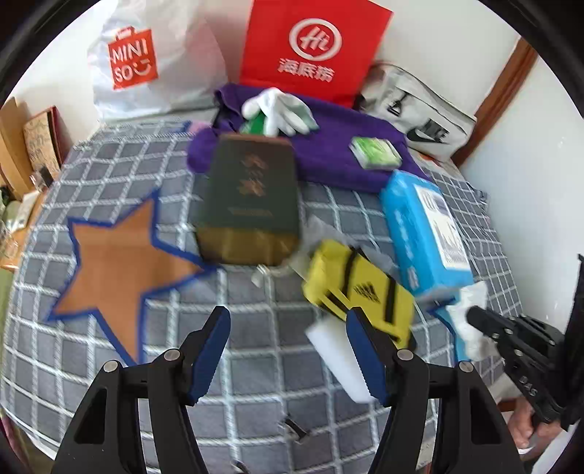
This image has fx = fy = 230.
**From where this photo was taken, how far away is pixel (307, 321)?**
7.6 inches

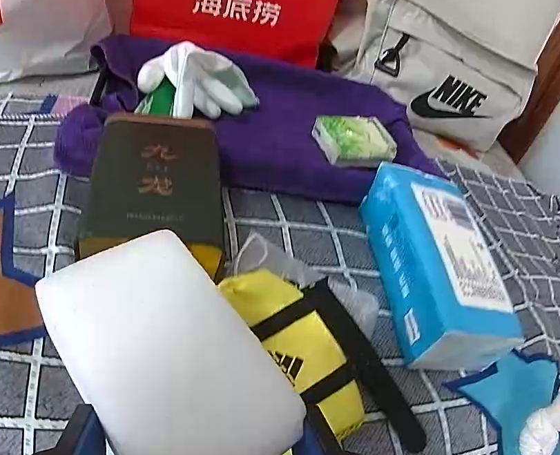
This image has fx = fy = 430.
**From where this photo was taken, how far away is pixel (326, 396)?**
8.5 inches

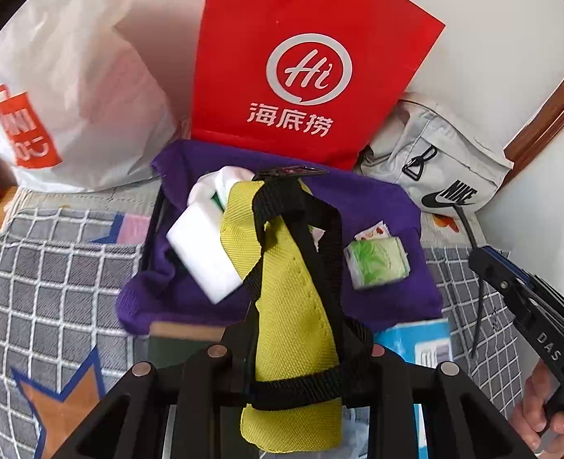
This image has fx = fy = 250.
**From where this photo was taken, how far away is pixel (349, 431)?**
7.6 inches

